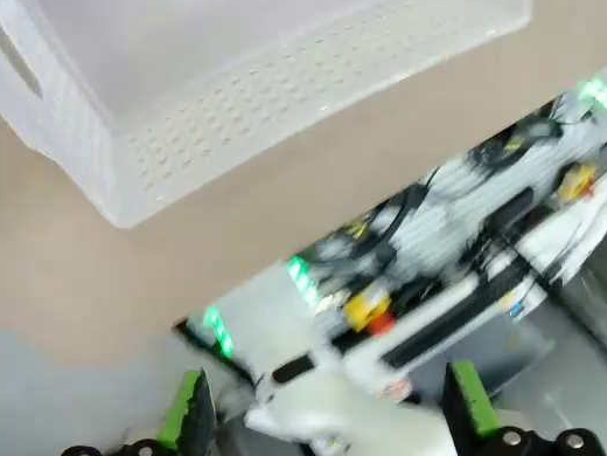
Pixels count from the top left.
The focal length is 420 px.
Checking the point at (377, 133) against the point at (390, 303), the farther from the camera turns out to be the point at (390, 303).
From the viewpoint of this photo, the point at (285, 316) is 0.539 m away.
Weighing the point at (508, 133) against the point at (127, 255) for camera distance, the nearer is the point at (127, 255).
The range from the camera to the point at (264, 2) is 0.230 m.
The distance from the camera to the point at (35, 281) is 0.282 m.
